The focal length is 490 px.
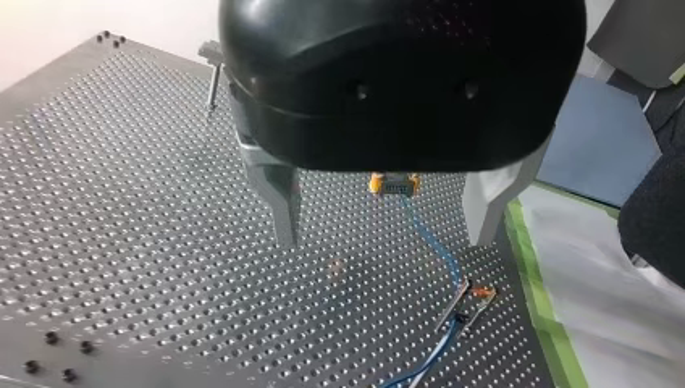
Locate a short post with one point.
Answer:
(462,296)

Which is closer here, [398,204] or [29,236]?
[29,236]

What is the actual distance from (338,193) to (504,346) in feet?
1.073

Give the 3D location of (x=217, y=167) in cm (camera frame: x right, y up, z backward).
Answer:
(-19.0, 6.1, -71.5)

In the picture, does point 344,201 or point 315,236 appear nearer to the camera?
point 315,236

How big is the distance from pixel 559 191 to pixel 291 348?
0.806 meters

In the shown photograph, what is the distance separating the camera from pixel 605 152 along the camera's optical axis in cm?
122.8

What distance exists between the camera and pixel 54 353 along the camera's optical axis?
42.2 cm

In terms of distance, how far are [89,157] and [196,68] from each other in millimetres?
374

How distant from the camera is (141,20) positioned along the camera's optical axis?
3.927ft

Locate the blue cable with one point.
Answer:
(433, 243)

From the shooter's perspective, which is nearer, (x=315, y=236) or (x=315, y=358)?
(x=315, y=358)

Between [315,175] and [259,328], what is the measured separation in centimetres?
32.7

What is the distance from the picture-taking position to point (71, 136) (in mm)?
661

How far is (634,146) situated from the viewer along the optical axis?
1.276 metres

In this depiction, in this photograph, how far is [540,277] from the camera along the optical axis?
0.767 meters

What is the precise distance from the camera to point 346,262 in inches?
25.26

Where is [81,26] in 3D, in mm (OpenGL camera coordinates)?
(-640, 439, -1182)

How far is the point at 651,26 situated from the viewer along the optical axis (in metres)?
1.303
